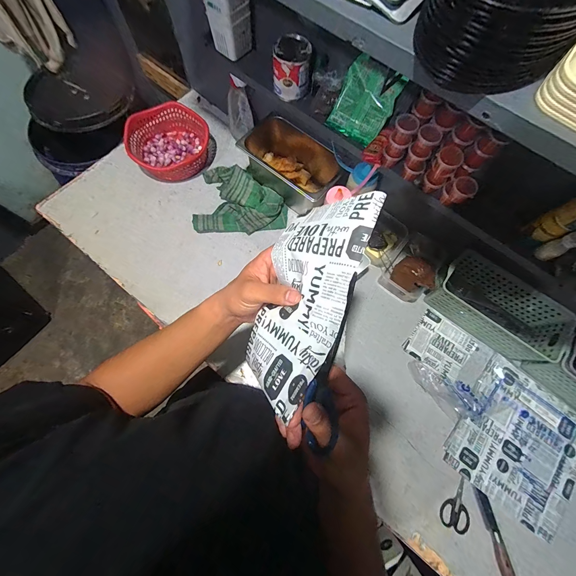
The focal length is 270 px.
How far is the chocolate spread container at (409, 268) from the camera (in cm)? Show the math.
Endpoints: (436, 242), (397, 298)
Physical size ≈ 17.9 cm
Size in pixels = √((436 - 397)² + (298 - 242)²) = 68 px
Distance from the camera = focal length · physical size / size in pixels = 270 · 17.9 / 68 = 71.1 cm
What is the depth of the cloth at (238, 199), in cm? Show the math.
Endpoints: (192, 216), (287, 216)
Physical size ≈ 27.1 cm
Size in pixels = 287 - 192 = 95 px
Distance from the camera = focal length · physical size / size in pixels = 270 · 27.1 / 95 = 77.0 cm
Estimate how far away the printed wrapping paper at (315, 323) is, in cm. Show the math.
Endpoints: (362, 194), (287, 426)
Physical size ≈ 26.6 cm
Size in pixels = √((362 - 287)² + (426 - 194)²) = 244 px
Distance from the camera = focal length · physical size / size in pixels = 270 · 26.6 / 244 = 29.4 cm
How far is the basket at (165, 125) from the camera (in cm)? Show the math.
Endpoints: (122, 140), (210, 140)
Physical size ≈ 25.8 cm
Size in pixels = 210 - 122 = 88 px
Distance from the camera = focal length · physical size / size in pixels = 270 · 25.8 / 88 = 79.2 cm
